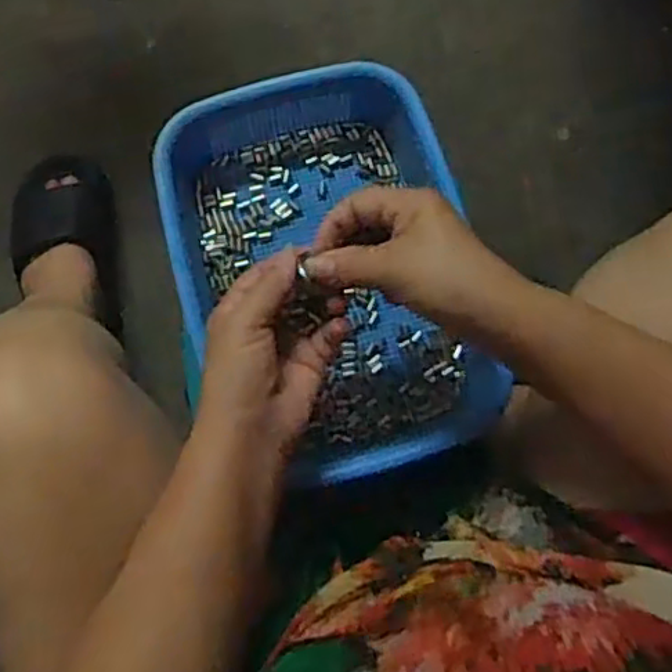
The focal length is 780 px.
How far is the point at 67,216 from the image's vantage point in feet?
2.818

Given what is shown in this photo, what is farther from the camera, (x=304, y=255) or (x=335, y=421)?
(x=335, y=421)

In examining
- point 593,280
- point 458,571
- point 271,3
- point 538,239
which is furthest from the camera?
point 538,239

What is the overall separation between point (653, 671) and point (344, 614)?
19.9 centimetres

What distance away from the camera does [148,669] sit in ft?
1.317

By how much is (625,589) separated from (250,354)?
0.249 meters

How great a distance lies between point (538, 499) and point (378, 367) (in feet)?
0.477

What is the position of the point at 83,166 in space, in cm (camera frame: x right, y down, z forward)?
(-28.9, -19.4, 86.1)

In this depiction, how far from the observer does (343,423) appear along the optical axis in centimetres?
60.2

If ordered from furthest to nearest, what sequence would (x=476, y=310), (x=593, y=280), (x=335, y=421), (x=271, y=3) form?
1. (x=271, y=3)
2. (x=335, y=421)
3. (x=593, y=280)
4. (x=476, y=310)

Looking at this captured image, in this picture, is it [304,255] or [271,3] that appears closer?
[304,255]

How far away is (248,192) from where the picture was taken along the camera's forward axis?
622mm

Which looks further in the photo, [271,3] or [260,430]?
[271,3]

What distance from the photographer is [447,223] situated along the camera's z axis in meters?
0.440

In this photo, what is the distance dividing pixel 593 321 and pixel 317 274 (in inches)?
6.13

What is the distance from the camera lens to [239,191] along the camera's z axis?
0.622m

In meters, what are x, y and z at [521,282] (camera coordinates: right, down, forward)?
(0.101, -0.031, 0.436)

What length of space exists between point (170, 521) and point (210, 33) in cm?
67.8

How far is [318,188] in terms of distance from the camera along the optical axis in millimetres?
626

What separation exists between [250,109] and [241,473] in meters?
0.322

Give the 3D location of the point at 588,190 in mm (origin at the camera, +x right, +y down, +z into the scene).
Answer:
(301, -178, 943)

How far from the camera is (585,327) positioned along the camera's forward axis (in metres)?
0.430

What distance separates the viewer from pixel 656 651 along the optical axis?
34.5cm
